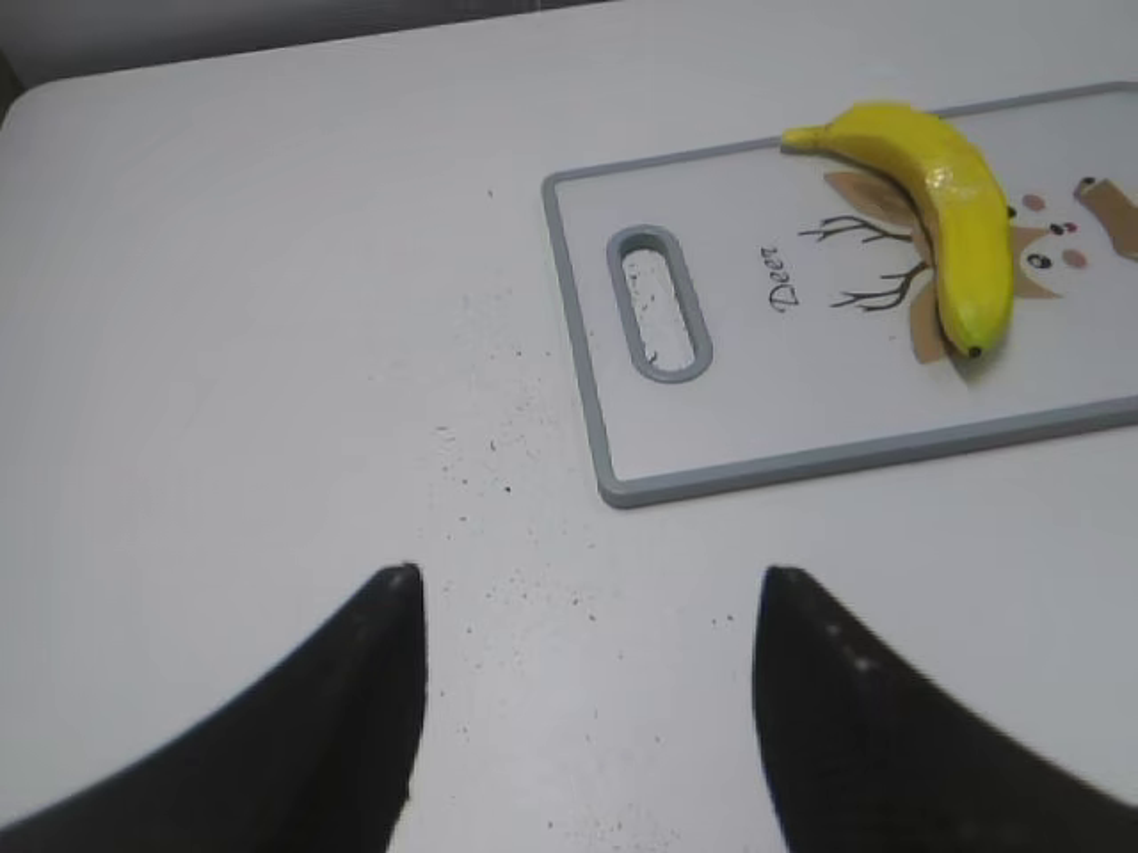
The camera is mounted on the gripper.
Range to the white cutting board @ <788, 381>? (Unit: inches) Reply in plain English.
Close to 16.1 inches.
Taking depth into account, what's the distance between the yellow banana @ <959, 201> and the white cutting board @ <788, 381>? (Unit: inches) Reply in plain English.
About 4.9 inches.
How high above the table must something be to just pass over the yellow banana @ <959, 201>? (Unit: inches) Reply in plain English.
It reaches 1.6 inches.
